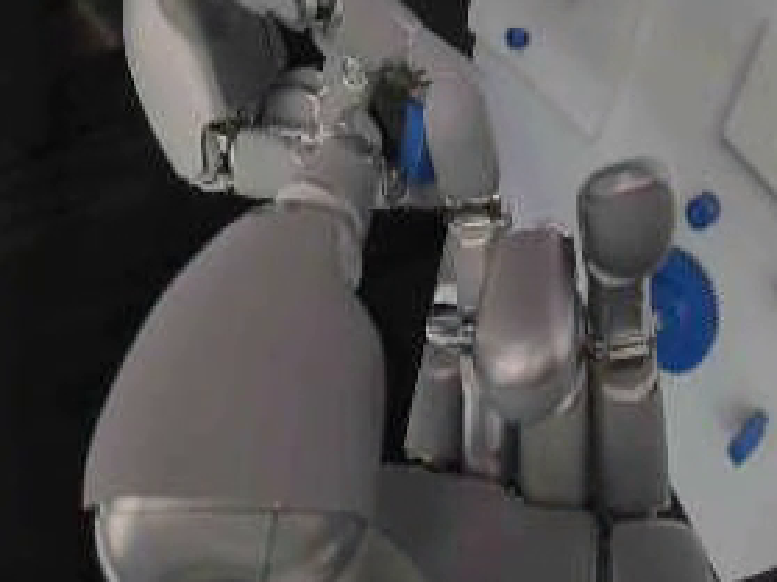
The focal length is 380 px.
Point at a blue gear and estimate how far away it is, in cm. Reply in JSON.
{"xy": [678, 313], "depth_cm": 16.8}
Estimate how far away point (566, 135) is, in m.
0.241
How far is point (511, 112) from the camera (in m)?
0.294
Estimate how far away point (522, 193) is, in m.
0.311
